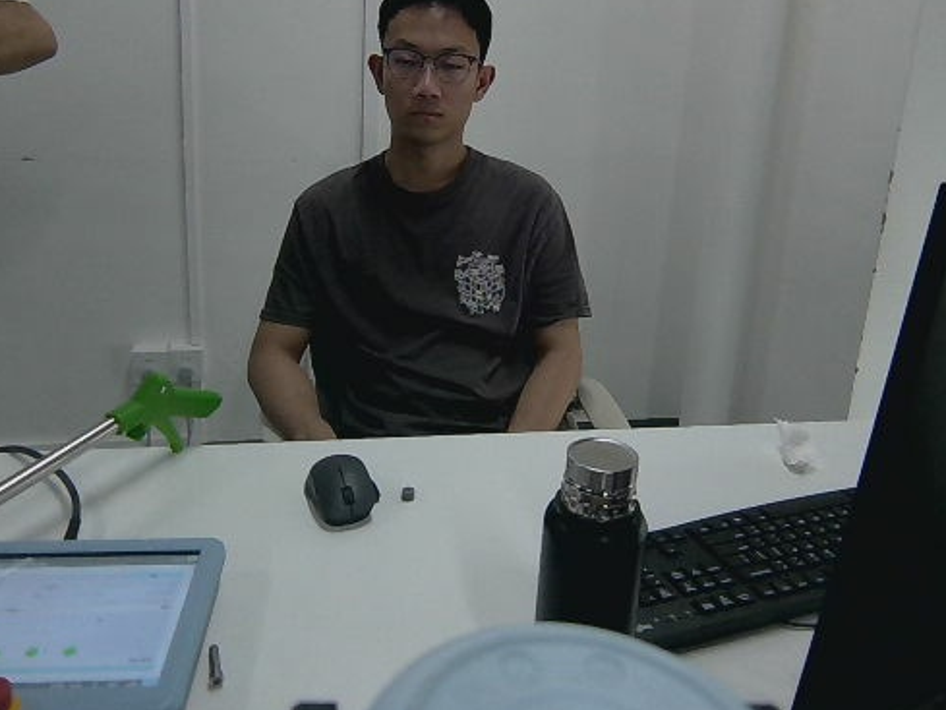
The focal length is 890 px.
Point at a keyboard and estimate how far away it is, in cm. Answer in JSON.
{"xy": [745, 569], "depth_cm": 82.2}
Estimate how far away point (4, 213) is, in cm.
208.7
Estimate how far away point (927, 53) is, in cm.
164.4
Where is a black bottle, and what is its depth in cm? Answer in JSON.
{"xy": [594, 534], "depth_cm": 58.5}
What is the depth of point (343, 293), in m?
1.432
